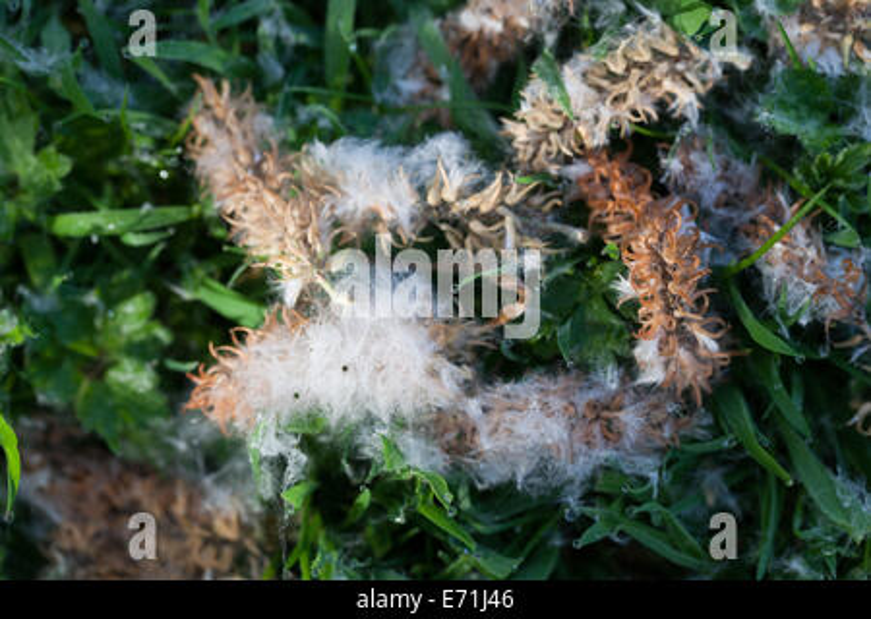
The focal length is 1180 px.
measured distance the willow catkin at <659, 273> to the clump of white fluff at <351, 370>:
0.049 m
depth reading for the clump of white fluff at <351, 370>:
0.184 m
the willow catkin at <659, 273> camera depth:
0.179 m
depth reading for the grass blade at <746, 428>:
0.190 m
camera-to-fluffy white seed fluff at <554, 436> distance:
0.186 m
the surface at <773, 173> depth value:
0.198 m
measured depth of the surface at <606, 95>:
0.188 m
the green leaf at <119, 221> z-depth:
0.204 m
